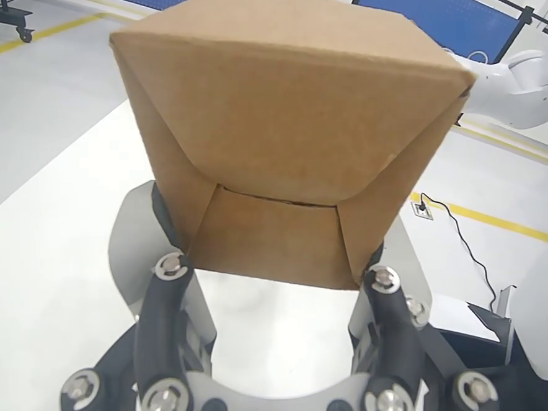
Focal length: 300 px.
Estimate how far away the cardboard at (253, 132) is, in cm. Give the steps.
Real size ≈ 7.9 cm
Edges: (135, 114), (430, 159)
Size in the image = sqrt((430 - 135)^2 + (159 - 114)^2) = 298 px
Distance from the camera = focal length * real size / size in the image = 300 * 7.9 / 298 = 8.0 cm
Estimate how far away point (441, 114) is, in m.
0.068
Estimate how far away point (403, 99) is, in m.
0.065
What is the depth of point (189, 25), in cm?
6.8
